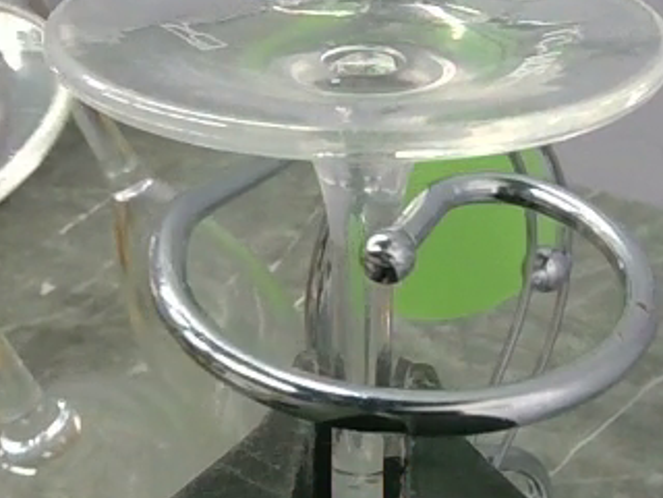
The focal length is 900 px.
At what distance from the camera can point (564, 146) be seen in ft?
2.12

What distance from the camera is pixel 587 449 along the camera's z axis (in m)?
0.47

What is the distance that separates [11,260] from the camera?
710mm

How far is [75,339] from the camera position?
2.056 feet

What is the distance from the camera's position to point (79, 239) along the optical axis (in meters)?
0.71

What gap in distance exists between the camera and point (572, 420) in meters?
0.49

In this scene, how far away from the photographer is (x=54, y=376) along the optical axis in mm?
604

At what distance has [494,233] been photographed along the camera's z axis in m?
0.31

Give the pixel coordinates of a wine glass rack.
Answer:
[597, 293]
